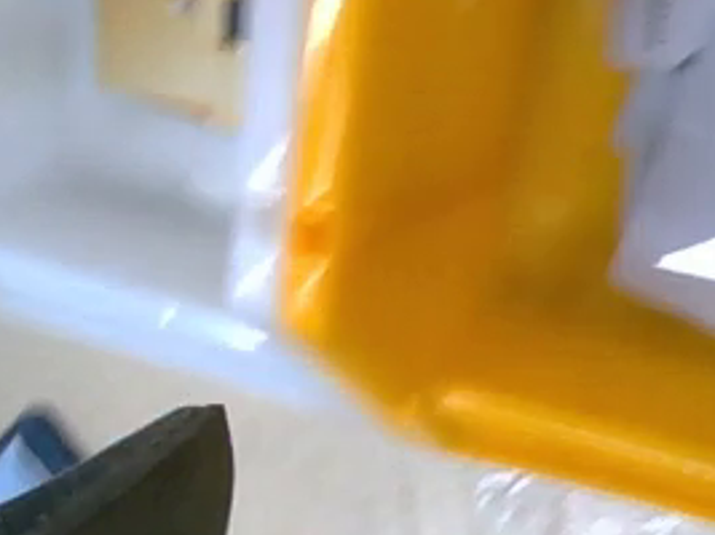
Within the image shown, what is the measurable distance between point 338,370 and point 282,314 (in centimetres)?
1.5

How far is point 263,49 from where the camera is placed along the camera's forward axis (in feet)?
0.598

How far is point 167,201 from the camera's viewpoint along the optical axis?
29.4 centimetres

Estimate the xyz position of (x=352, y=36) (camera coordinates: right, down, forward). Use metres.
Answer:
(0.000, -0.034, 0.172)

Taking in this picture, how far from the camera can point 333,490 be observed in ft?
0.970

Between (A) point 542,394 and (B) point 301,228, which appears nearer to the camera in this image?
(B) point 301,228

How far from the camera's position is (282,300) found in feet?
0.626

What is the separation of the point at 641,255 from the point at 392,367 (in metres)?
0.060

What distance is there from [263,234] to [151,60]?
0.104 meters

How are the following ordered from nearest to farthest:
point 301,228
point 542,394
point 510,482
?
point 301,228 < point 542,394 < point 510,482

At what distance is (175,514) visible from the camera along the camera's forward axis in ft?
0.419

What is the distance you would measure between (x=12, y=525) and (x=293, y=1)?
0.323ft

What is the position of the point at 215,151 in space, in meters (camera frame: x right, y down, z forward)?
(-0.032, -0.028, 0.284)

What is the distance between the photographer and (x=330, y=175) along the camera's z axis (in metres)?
0.180

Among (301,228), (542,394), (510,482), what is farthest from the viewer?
(510,482)

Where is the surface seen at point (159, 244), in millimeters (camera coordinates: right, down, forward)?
(-44, -5, 274)

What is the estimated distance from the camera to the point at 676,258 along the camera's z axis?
0.228 metres

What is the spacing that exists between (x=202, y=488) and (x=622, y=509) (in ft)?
0.486

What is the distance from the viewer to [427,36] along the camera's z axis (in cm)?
18.9

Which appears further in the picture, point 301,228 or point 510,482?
point 510,482

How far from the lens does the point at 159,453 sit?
124 mm

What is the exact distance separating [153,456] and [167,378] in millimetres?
192
